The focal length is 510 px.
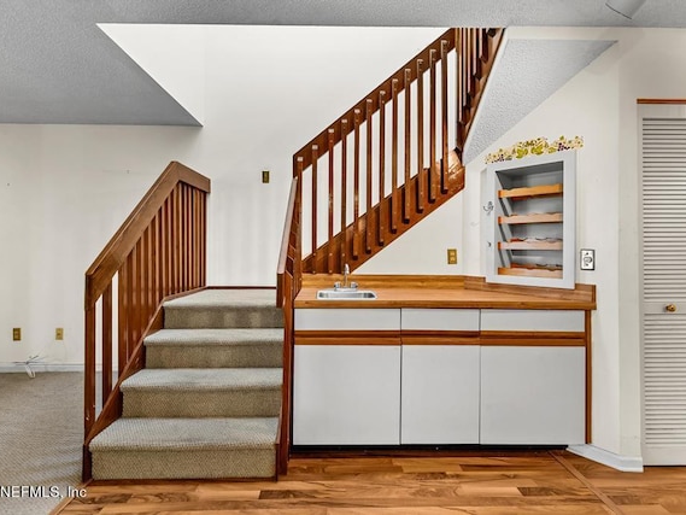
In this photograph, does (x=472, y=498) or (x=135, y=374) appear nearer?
(x=472, y=498)

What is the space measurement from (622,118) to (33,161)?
457 centimetres

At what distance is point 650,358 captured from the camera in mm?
2731

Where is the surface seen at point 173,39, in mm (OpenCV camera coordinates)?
(-1267, -1625, 3741)

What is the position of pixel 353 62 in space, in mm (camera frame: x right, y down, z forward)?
(96, -1747, 4522)

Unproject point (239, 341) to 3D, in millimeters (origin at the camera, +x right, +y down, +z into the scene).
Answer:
(-623, 507, 3024)

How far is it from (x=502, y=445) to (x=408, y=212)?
5.70 feet

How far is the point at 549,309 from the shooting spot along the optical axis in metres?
2.84

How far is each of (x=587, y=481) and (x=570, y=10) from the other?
7.58 feet

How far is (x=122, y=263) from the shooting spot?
267 cm

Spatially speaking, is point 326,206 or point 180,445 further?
point 326,206

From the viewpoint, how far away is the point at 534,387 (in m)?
2.84

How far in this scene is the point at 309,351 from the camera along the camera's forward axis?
280 cm

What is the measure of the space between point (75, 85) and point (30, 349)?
2.42 m

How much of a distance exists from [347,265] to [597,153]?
1.69m

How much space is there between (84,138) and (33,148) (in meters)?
0.47

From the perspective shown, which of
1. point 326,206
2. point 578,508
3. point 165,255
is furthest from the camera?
point 326,206

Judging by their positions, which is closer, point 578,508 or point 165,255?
point 578,508

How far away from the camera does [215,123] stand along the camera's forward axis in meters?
4.48

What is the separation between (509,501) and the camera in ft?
7.63

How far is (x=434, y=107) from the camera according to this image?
12.5ft

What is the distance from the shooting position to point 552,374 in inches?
112

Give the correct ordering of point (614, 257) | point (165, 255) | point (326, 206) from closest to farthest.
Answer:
point (614, 257) < point (165, 255) < point (326, 206)
